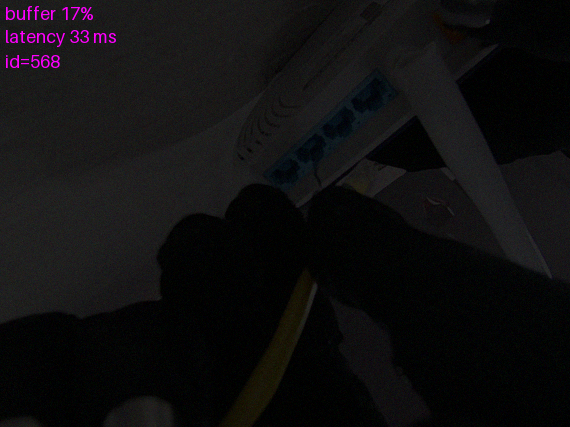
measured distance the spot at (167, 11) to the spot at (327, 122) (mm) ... 71
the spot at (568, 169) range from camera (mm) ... 909
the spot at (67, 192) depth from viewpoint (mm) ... 182
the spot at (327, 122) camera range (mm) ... 148
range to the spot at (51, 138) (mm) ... 146
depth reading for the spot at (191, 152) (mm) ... 251
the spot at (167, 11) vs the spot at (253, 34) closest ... spot at (167, 11)
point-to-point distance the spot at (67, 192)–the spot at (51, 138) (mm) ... 44
